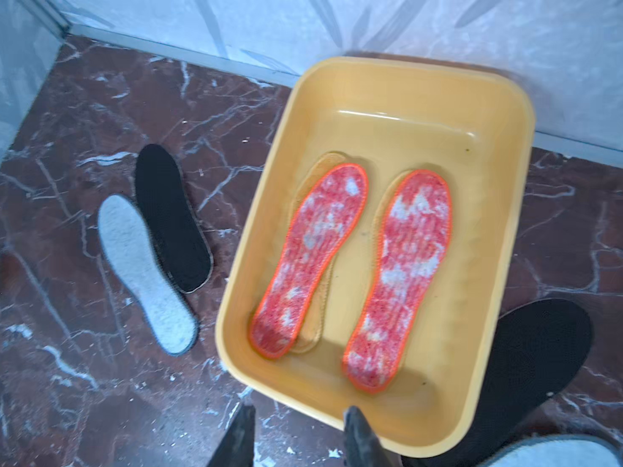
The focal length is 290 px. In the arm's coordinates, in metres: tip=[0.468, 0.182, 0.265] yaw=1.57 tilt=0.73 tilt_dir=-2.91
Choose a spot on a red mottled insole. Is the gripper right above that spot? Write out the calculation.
Red mottled insole: pixel (324, 220)
Spot straight below the gripper: (340, 355)
Error right in the picture ≈ -0.014 m
Error up in the picture ≈ 0.147 m
Picture right, in the arm's axes = (cos(yaw), sin(yaw)) = (cos(1.57), sin(1.57)) = (0.001, 1.000)
Picture up, in the arm's axes = (-sin(yaw), cos(yaw)) = (-1.000, 0.001)
Move = error right × picture right + error up × picture up = -0.014 × (0.001, 1.000) + 0.147 × (-1.000, 0.001) = (-0.147, -0.014) m
New position = tip + move = (0.468, 0.182) + (-0.147, -0.014) = (0.321, 0.168) m
Distance to move = √((-0.147)² + (-0.014)²) = 0.148 m
Lined up (within 0.02 m)? 0.148 ≥ 0.02, so no
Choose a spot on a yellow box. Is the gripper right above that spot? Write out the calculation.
Yellow box: pixel (447, 120)
Spot straight below the gripper: (340, 355)
Error right in the picture ≈ 0.137 m
Error up in the picture ≈ 0.254 m
Picture right, in the arm's axes = (cos(yaw), sin(yaw)) = (cos(1.57), sin(1.57)) = (0.001, 1.000)
Picture up, in the arm's axes = (-sin(yaw), cos(yaw)) = (-1.000, 0.001)
Move = error right × picture right + error up × picture up = 0.137 × (0.001, 1.000) + 0.254 × (-1.000, 0.001) = (-0.254, 0.137) m
New position = tip + move = (0.468, 0.182) + (-0.254, 0.137) = (0.214, 0.319) m
Distance to move = √((-0.254)² + 0.137²) = 0.289 m
Lined up (within 0.02 m)? 0.289 ≥ 0.02, so no
